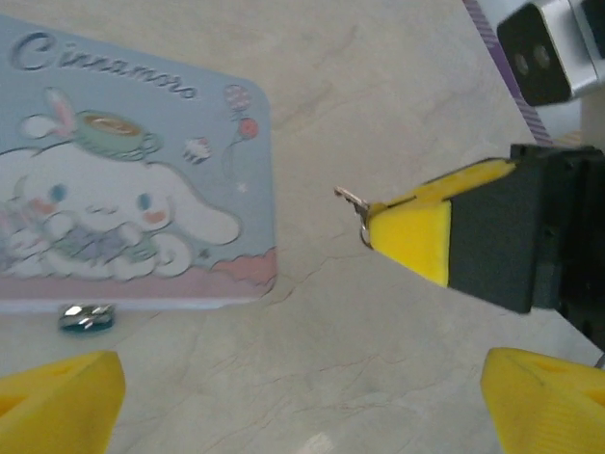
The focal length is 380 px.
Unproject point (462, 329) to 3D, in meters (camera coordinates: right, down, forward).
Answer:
(0.150, 0.096, 0.354)

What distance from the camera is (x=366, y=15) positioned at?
423 mm

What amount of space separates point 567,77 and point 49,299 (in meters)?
0.217

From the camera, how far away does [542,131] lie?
0.566m

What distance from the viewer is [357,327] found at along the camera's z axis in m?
0.300

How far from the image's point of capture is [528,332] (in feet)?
1.304

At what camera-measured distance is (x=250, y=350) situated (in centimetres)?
25.5

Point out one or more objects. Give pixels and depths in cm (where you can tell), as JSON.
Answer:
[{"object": "padlock", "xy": [86, 317], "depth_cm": 18.7}, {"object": "key", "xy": [353, 199]}]

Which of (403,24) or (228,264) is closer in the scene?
(228,264)

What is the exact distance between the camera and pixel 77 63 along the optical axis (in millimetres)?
178

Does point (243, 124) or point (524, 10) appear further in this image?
point (243, 124)

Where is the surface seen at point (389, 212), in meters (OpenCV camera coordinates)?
(0.037, -0.006, 0.163)

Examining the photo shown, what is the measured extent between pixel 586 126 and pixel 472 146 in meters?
0.303

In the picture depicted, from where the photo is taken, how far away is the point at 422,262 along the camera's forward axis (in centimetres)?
15.3

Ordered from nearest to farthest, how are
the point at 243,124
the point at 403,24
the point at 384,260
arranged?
the point at 243,124
the point at 384,260
the point at 403,24

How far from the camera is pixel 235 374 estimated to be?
0.806 feet

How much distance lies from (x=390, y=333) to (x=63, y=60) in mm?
286

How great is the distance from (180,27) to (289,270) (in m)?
0.214
